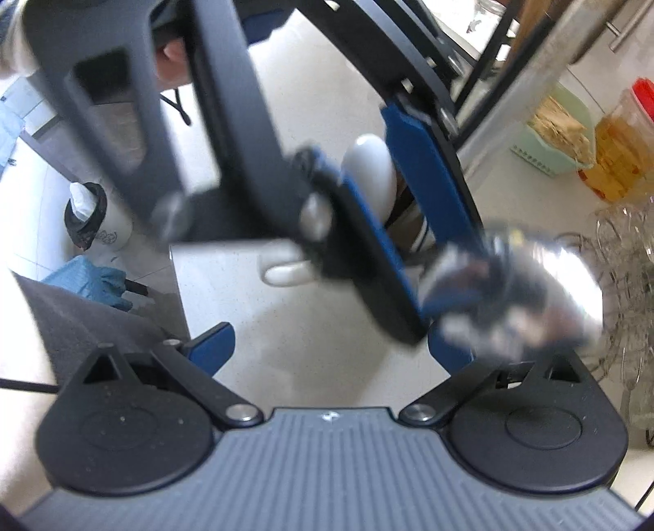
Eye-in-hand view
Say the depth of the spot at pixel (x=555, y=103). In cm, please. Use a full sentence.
The spot at pixel (x=555, y=103) is at a depth of 23.7 centimetres.
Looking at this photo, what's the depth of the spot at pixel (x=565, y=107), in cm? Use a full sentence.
From the viewpoint of this photo, the spot at pixel (x=565, y=107) is 27.2 centimetres away.
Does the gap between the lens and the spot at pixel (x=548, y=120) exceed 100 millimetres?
yes
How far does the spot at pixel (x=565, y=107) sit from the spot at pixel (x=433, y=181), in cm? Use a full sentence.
Going straight from the spot at pixel (x=433, y=181) to the spot at pixel (x=565, y=107) covers 36.8 centimetres.
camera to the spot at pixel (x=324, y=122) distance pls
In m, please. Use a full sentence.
The z-distance from the camera to the spot at pixel (x=324, y=122) is 0.314 metres.
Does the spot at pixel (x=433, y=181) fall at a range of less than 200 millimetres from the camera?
yes
